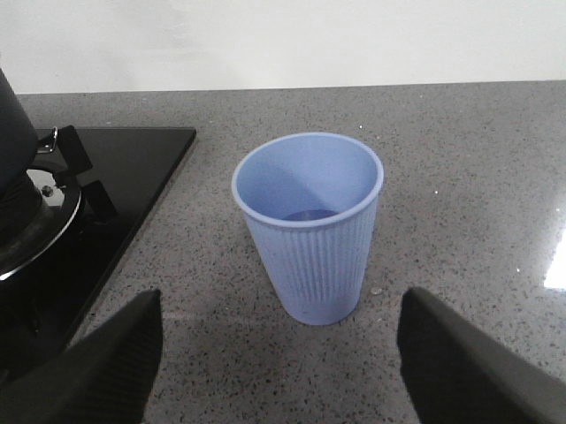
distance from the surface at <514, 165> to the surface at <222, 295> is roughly 11 in
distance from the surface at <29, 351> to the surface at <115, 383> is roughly 10 in
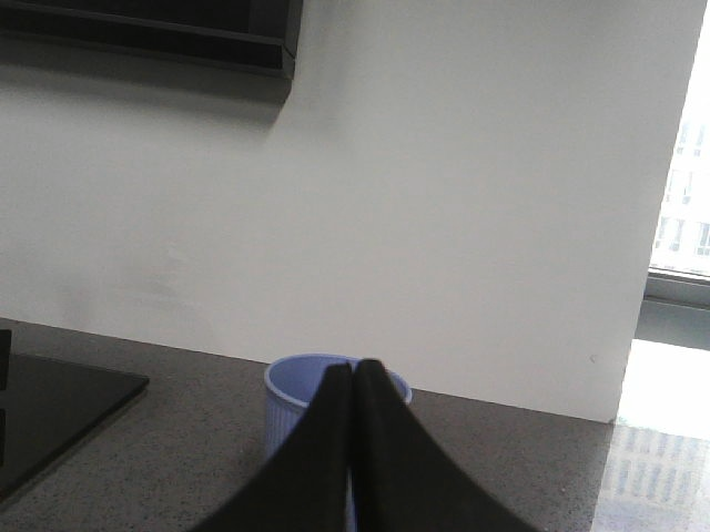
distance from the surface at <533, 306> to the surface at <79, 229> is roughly 20 in
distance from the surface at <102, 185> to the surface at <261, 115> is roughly 8 in
